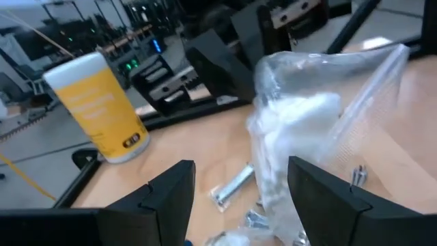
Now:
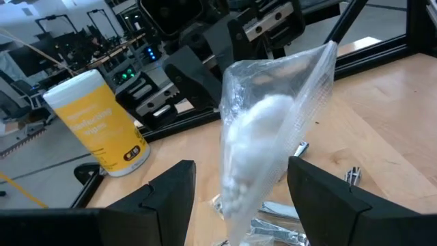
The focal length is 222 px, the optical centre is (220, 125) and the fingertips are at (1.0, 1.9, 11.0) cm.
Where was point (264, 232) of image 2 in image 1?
[264, 227]
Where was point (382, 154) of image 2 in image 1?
[391, 155]
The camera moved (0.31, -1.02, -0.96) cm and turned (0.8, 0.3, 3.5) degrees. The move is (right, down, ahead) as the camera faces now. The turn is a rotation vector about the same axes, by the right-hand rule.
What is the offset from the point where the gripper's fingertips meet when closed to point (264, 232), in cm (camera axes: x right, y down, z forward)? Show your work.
In image 1: (264, 227)
Lens distortion: small
Corrected for the turn = (264, 227) rotated by (-0.8, -0.3, -3.5) degrees = (269, 228)
Shift in x = 269 − 264 = 5 px, too small to triangulate
Depth ≈ 25.4 cm
Right of the camera ≈ 5.1 cm
Down from the camera ≈ 12.4 cm
From the fingertips = (right, down, depth) − fingertips = (5.1, 12.4, 25.4) − (1.0, 1.9, 11.0) = (4.1, 10.5, 14.4) cm
Would closing now pinch that exact spot? no
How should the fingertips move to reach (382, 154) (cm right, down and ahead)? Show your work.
In image 1: (391, 155)
Lens distortion: small
Corrected for the turn = (391, 155) rotated by (-0.8, -0.3, -3.5) degrees = (391, 148)
Shift in x = 391 − 382 = 9 px, too small to triangulate
Depth ≈ 28.3 cm
Right of the camera ≈ 21.0 cm
Down from the camera ≈ 3.8 cm
From the fingertips = (right, down, depth) − fingertips = (21.0, 3.8, 28.3) − (1.0, 1.9, 11.0) = (20.0, 1.9, 17.3) cm
Would closing now pinch that exact spot? no
